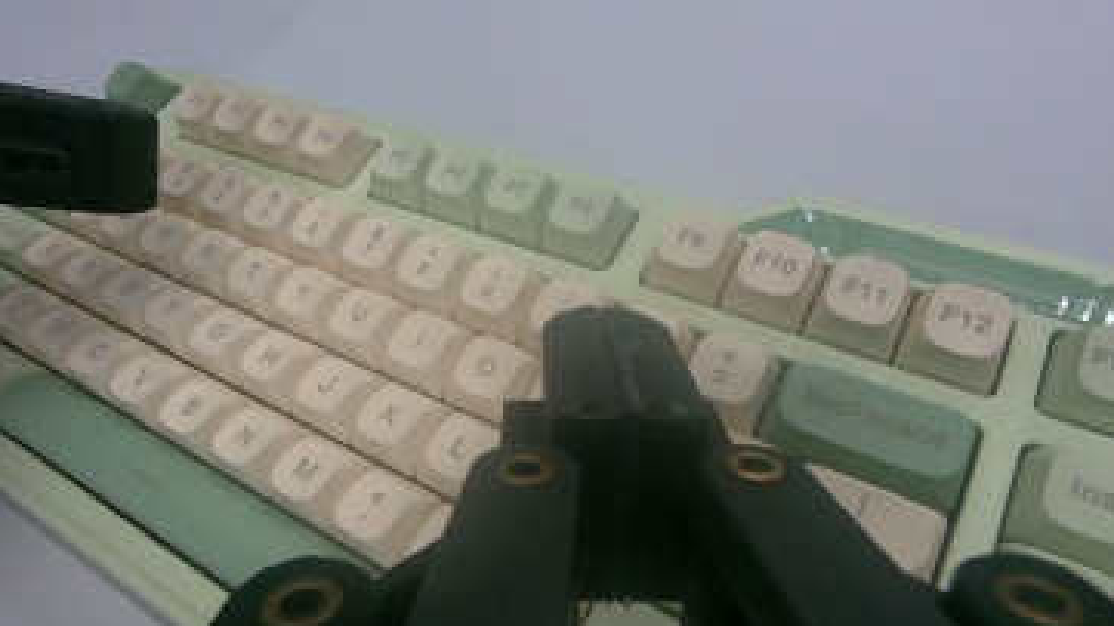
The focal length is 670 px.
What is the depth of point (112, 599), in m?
0.165
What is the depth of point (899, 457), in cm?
12.1
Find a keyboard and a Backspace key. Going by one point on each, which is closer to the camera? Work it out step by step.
Keyboard: at (362, 309), depth ~ 16.3 cm
Backspace key: at (871, 433), depth ~ 12.3 cm
Depths: 12.3 < 16.3
Closer: Backspace key
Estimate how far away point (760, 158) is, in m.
0.217
